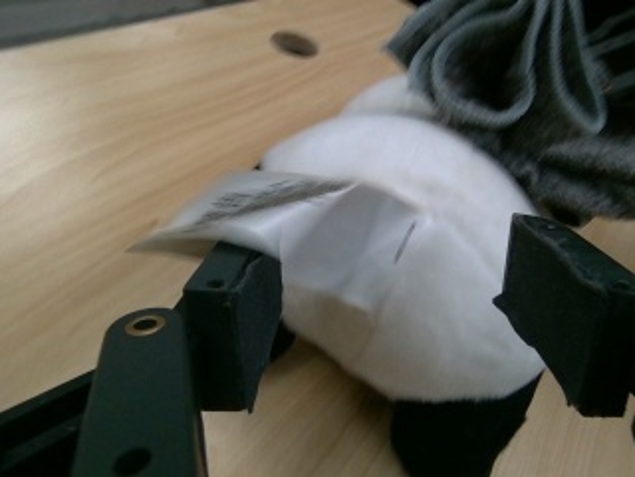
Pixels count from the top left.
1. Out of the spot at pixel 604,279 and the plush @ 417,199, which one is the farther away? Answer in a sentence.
The plush @ 417,199 is the farther one.
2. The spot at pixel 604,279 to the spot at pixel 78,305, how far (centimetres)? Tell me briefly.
Roughly 22.2 cm.
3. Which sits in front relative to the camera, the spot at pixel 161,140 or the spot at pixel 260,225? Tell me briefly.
Going with the spot at pixel 260,225.
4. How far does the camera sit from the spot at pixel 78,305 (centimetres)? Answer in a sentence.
That's 21.7 cm.
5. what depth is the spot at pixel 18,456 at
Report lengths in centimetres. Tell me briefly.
Roughly 6.2 cm.
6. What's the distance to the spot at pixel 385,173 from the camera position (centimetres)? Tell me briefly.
Estimated at 16.5 cm.
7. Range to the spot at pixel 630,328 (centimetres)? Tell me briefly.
Roughly 6.7 cm from the viewpoint.
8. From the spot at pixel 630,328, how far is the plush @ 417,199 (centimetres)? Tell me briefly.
Roughly 9.6 cm in a straight line.
